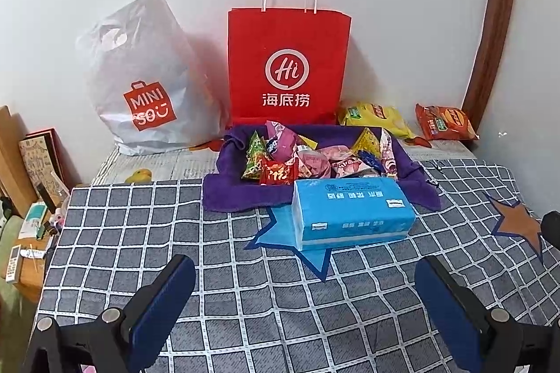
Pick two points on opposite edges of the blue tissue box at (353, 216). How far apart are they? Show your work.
Real size ≈ 9.3 cm
Endpoints: (351, 178), (355, 244)
Size in pixels = sqrt((355 - 351)^2 + (244 - 178)^2) = 66 px
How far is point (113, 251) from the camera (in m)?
0.305
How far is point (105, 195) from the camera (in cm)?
36.8
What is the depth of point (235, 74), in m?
0.484
